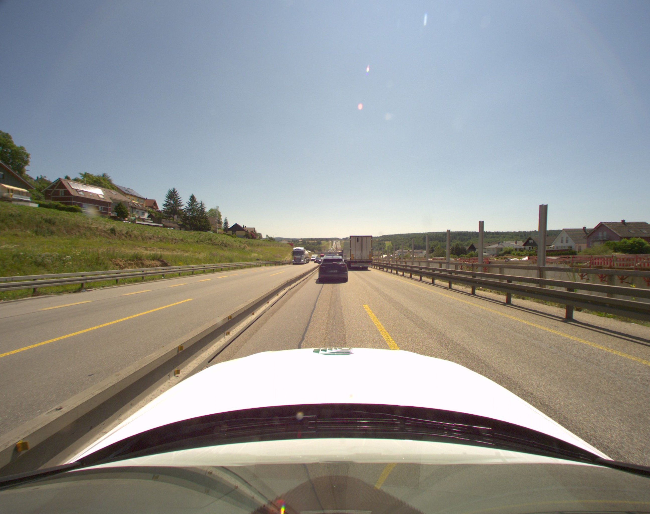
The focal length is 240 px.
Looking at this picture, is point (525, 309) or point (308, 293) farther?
point (308, 293)

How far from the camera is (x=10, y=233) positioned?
28288mm

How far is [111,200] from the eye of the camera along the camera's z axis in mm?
72967

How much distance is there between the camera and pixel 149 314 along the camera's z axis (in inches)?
266

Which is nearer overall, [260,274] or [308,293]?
[308,293]

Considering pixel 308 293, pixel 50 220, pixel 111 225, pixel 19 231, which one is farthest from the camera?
pixel 111 225

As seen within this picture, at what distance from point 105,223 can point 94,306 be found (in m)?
53.4

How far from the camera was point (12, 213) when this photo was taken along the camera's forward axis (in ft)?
101

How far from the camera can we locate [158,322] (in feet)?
19.4

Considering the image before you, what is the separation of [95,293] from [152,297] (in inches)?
165

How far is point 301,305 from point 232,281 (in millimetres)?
10423

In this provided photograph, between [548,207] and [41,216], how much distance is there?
57.9 meters

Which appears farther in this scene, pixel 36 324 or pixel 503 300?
pixel 503 300

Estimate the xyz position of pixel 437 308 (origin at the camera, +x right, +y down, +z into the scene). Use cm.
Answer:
(316, 152, 712)

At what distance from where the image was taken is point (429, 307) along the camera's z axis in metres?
7.21

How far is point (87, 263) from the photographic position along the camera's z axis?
17608 mm

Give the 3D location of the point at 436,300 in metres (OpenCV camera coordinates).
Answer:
(3.68, 1.53, 8.35)

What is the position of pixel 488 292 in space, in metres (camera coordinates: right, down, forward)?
(6.71, 1.54, 10.29)

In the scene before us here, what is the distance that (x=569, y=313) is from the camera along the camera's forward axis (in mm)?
5883

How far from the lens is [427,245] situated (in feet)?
88.7

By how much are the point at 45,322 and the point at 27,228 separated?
40.7 meters

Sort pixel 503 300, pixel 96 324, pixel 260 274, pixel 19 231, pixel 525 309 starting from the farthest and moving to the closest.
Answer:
pixel 19 231 → pixel 260 274 → pixel 503 300 → pixel 525 309 → pixel 96 324

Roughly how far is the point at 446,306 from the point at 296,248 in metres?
46.3
